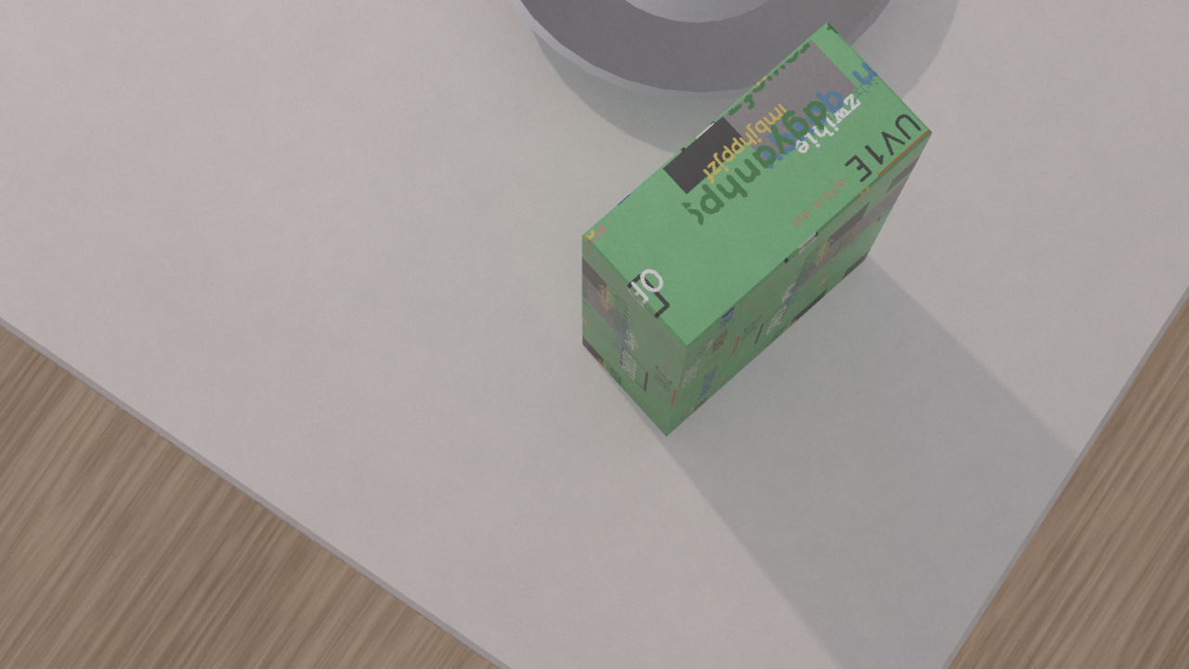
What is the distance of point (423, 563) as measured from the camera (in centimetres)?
79.0

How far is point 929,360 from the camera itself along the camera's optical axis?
80.3 cm

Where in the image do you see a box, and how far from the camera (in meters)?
[746,228], 0.644 meters

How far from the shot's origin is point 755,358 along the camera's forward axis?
0.80 meters

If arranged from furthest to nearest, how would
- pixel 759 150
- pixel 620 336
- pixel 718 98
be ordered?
pixel 718 98, pixel 620 336, pixel 759 150

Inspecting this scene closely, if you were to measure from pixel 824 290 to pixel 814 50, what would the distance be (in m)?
0.15

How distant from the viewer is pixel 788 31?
0.81 meters

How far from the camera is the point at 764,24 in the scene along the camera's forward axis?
815 millimetres

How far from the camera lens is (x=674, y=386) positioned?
701 mm

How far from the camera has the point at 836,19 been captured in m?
0.81

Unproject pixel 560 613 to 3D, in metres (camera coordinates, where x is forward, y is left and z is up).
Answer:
(0.787, 0.011, -0.090)

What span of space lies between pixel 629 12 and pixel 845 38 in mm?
74

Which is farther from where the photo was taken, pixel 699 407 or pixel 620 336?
pixel 699 407

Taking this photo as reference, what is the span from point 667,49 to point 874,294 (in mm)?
106

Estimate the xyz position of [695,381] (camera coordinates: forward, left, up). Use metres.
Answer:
(0.720, -0.030, -0.014)

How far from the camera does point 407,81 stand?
0.82 m

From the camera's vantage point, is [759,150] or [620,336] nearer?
[759,150]

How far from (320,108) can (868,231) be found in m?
0.20
